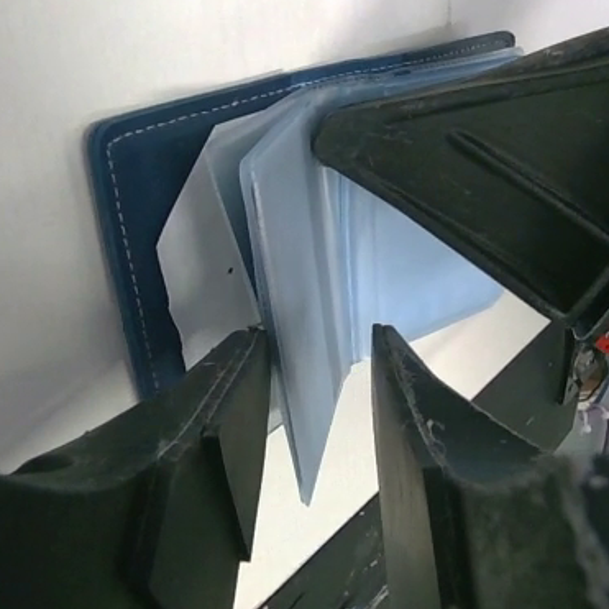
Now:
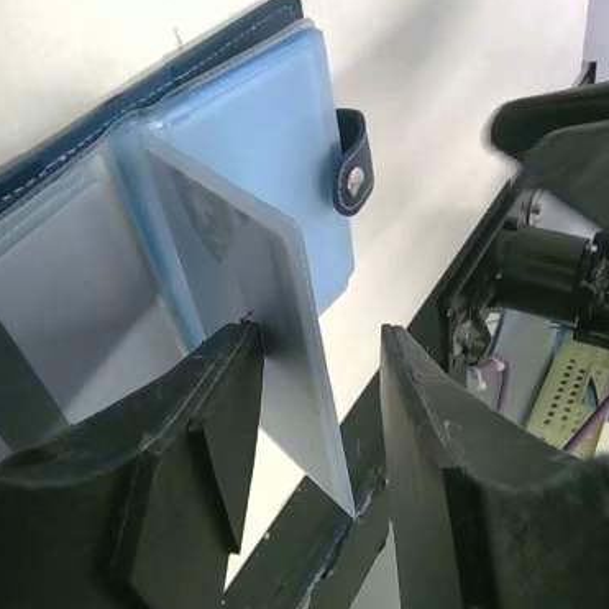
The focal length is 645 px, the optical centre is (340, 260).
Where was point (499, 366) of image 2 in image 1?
[605, 415]
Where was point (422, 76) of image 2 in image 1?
hidden
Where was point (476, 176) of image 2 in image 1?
out of view
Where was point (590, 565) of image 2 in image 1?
on the gripper
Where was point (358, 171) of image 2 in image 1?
hidden
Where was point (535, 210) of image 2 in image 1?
out of view
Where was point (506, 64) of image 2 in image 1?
out of view
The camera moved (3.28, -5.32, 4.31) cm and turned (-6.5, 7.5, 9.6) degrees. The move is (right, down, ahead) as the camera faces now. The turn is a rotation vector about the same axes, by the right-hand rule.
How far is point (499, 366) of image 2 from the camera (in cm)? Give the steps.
Same point in image 1: (605, 415)
Lens distortion: small
With the camera's turn undone = (605, 415) rotated by (6.5, -7.5, -9.6) degrees = (522, 298)
Disparity in y = 298 − 366 = -68 px
Pixels from centre = 298 − 260 = 38 px
Depth = (focal length × move down − pixels from centre × move ahead) / disparity = (645 × (-5.32) − 38 × 4.31) / (-68) = (-3431.4 − 163.78) / (-68) = -3595.18 / (-68) = 52.9 cm
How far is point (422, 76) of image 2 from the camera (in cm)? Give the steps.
Same point in image 1: hidden, so can't triangulate
Estimated depth ≈ 29.1 cm
